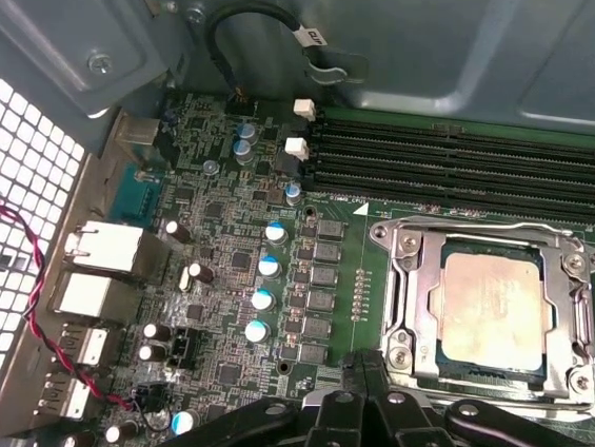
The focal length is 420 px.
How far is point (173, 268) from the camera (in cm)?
17.9
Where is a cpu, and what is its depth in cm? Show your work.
Position in the image: (495, 310)
Opposite edges: (430, 300), (545, 321)
Size in pixels = sqrt((545 - 430)^2 + (321 - 300)^2) = 117 px
Real size: about 4.5 cm
Depth = focal length * real size / size in pixels = 420 * 4.5 / 117 = 16.2 cm
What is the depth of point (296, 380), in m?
0.16
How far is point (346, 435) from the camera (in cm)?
8.7
